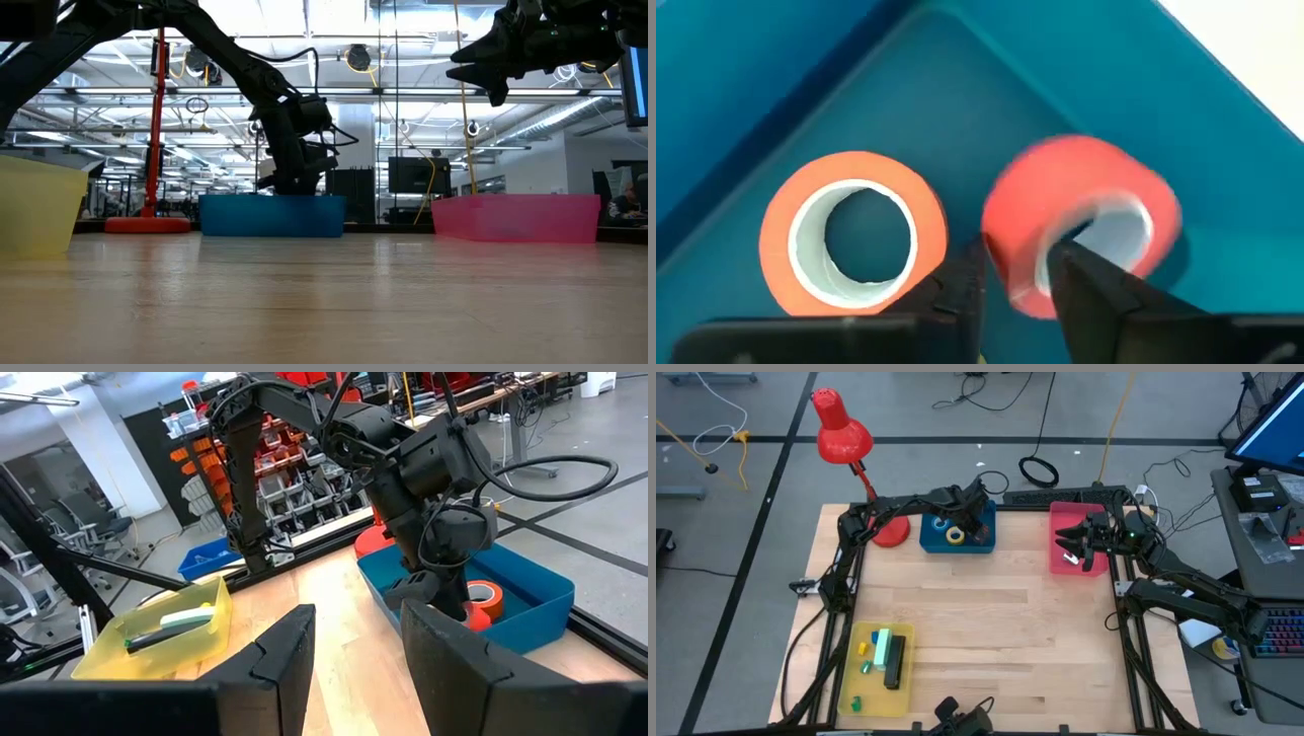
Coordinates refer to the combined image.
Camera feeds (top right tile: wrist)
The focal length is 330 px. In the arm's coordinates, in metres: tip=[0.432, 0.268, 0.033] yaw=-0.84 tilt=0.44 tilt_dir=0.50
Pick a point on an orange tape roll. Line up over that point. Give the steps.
Orange tape roll: pixel (853, 232)
Where the gripper would land: (1013, 242)
Offset right in the picture ≈ -0.059 m
Offset up in the picture ≈ 0.002 m
Picture right, in the arm's axes = (cos(yaw), sin(yaw)) = (cos(-0.84), sin(-0.84)) = (0.667, -0.745)
Picture up, in the arm's axes = (-sin(yaw), cos(yaw)) = (0.745, 0.667)
Move = offset right × picture right + offset up × picture up = -0.059 × (0.667, -0.745) + 0.002 × (0.745, 0.667) = (-0.038, 0.045) m
Goal = tip + move = (0.432, 0.268) + (-0.038, 0.045) = (0.394, 0.313) m
Distance to move = √((-0.038)² + 0.045²) = 0.059 m
Lined up already (within 0.02 m)? 0.059 ≥ 0.02, so no
